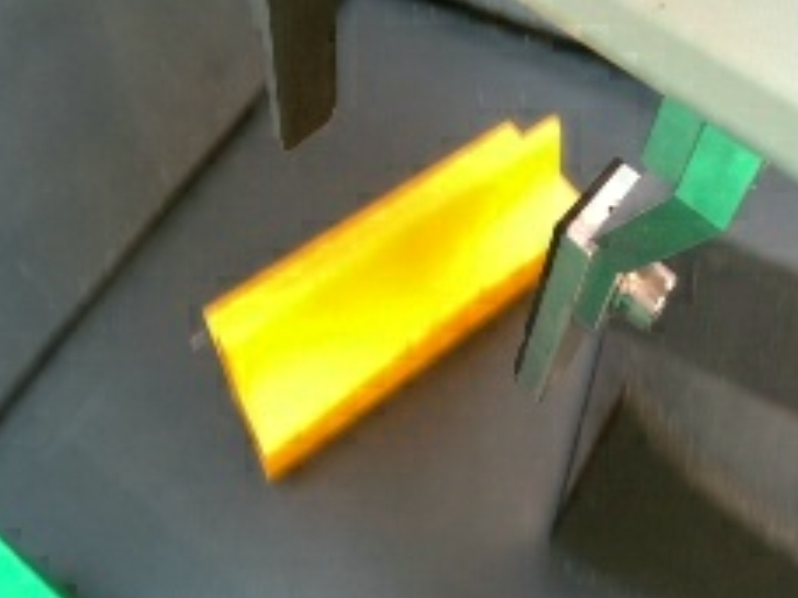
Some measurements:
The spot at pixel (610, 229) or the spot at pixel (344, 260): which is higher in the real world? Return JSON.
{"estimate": "spot at pixel (610, 229)"}
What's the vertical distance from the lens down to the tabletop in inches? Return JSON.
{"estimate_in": 7.7}
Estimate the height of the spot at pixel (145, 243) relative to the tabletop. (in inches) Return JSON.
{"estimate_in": 0.0}
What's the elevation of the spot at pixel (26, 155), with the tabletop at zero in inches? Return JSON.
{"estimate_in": 1.7}
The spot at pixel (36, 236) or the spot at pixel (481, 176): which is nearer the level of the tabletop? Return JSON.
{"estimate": "spot at pixel (36, 236)"}
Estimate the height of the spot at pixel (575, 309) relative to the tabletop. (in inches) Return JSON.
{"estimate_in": 4.1}
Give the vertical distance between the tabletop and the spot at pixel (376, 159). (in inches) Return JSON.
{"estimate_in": 0.0}
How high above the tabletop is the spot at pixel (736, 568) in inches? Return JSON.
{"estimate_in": 1.6}
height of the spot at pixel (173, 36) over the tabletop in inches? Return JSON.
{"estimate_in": 1.5}
